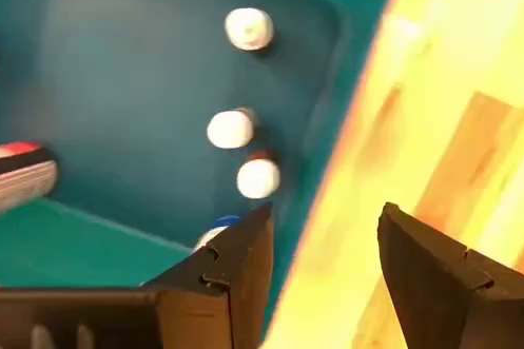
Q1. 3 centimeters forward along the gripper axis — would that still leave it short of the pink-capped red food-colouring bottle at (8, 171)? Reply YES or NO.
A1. YES.

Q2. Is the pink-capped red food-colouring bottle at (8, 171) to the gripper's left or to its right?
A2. The answer is left.

